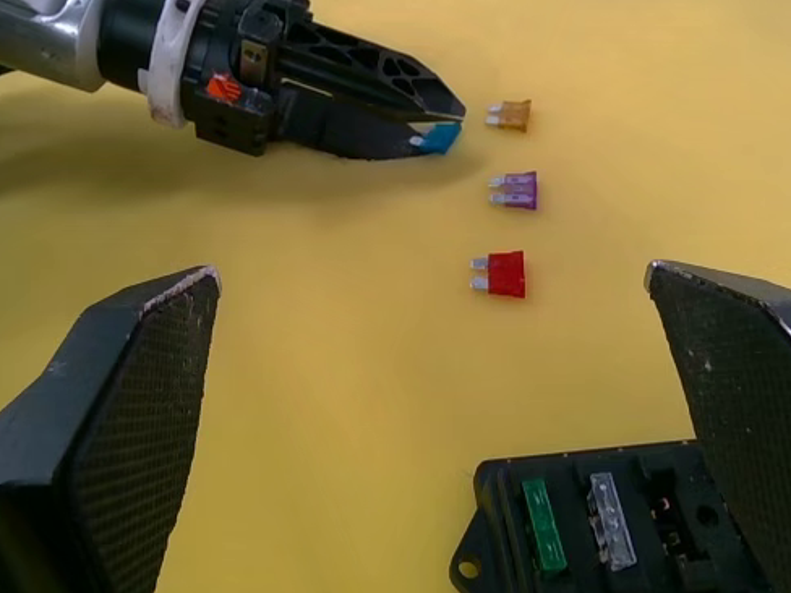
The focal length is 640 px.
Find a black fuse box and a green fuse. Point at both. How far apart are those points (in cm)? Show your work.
Black fuse box: at (582, 538), depth ~ 15.8 cm
Green fuse: at (543, 522), depth ~ 15.9 cm
Offset in the image plane ~ 1.0 cm
Depth offset = 15.9 - 15.8 = 0.1 cm
Total distance = sqrt(offset in the image plane**2 + depth offset**2) = sqrt(1.0**2 + 0.1**2) = 1.0 cm
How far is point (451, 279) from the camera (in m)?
0.240
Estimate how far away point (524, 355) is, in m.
0.217
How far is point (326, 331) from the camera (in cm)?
22.6
